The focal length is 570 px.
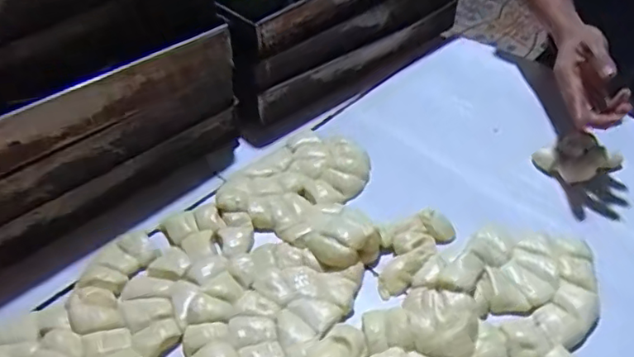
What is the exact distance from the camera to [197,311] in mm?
561

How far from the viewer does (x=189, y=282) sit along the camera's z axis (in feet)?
1.93

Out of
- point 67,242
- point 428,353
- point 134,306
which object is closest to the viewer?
point 428,353

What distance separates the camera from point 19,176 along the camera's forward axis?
22.23 inches

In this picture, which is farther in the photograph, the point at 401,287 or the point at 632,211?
the point at 632,211

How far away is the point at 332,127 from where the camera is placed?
2.646ft

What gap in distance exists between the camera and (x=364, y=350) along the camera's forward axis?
518mm

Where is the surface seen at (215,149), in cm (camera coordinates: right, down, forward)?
(-13.5, -3.9, 76.1)

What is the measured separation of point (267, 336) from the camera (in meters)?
0.54

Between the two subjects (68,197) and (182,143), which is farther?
(182,143)

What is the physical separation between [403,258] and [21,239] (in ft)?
1.35

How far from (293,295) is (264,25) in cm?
34.4

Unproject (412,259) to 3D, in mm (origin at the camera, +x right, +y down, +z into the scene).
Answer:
(101, 85, 603)

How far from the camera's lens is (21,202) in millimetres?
584

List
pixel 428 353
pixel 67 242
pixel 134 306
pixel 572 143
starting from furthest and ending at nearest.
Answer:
pixel 572 143 → pixel 67 242 → pixel 134 306 → pixel 428 353

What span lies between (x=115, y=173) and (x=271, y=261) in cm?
21.7

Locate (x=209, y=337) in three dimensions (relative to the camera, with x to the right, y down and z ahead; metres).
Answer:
(-0.101, 0.150, 0.540)

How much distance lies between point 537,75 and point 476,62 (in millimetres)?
94

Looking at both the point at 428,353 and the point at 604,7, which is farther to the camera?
the point at 604,7

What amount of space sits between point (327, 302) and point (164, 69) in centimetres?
31.2

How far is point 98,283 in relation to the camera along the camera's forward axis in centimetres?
58.3

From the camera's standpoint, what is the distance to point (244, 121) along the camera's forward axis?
0.78 m

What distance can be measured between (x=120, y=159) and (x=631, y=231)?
588 mm
